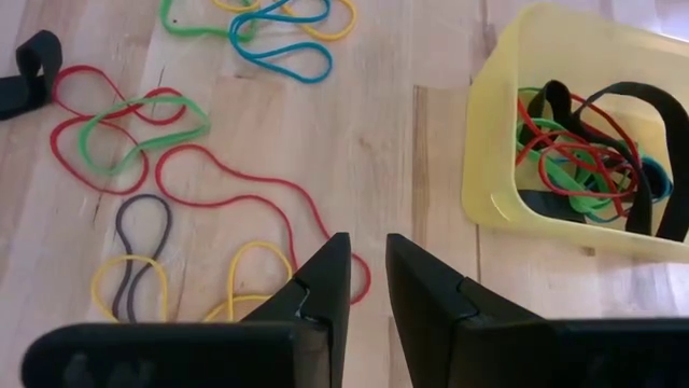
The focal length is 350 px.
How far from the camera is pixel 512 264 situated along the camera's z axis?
22.5 centimetres

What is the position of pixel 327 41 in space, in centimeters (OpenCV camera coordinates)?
(-1.0, -10.5, 24.4)

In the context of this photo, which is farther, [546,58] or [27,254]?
[546,58]

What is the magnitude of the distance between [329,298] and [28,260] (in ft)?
0.664

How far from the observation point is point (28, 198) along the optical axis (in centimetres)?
19.1

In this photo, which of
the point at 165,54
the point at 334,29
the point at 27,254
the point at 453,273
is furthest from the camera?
the point at 334,29

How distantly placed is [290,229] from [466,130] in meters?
0.137

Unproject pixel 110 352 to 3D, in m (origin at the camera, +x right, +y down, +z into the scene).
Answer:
(-0.023, 0.016, 0.034)

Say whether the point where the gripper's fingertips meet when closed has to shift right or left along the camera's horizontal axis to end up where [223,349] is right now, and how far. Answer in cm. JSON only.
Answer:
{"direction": "left", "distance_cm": 2.2}

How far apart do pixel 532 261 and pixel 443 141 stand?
0.098 metres

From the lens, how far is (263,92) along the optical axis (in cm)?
22.8

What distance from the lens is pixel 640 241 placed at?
17.7 cm

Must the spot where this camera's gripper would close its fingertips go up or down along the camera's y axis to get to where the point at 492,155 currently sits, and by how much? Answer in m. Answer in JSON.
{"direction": "up", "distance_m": 0.039}

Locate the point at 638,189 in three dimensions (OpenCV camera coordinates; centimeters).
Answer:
(18.5, -0.2, 21.6)

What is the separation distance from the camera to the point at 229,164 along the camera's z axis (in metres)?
0.213

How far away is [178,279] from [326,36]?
0.596 feet

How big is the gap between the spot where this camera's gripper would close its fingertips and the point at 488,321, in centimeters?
5.1

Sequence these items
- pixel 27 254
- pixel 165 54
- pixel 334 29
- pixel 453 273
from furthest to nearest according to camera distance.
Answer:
1. pixel 334 29
2. pixel 165 54
3. pixel 27 254
4. pixel 453 273

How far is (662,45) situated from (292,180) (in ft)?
0.777

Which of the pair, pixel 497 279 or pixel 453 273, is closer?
pixel 453 273

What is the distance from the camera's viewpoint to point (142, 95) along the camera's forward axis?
0.705 ft

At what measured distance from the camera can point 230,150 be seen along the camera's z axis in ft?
0.707

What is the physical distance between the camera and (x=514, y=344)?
47mm

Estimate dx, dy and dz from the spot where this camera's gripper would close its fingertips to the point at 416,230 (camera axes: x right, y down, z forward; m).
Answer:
(0.036, 0.005, 0.112)

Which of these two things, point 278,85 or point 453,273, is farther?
point 278,85

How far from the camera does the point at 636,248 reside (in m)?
0.199

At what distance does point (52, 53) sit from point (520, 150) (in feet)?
0.917
